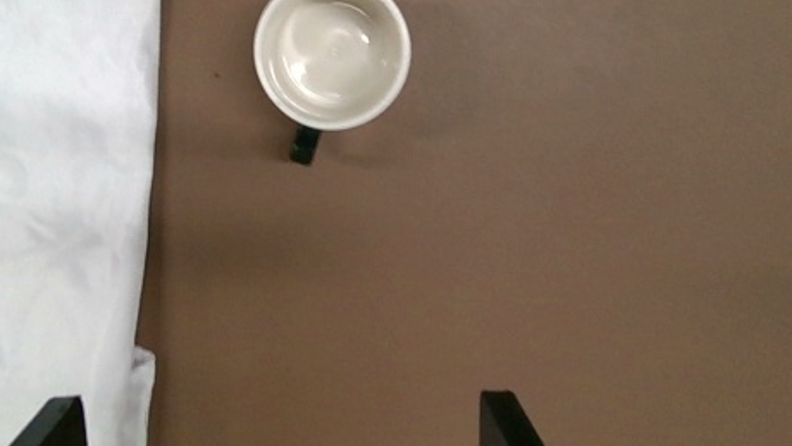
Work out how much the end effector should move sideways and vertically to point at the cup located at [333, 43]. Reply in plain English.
0.018 m to the right and 0.108 m up to line up with the cup located at [333, 43].

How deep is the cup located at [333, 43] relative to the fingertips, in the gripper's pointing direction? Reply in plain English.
Something like 0.337 m.

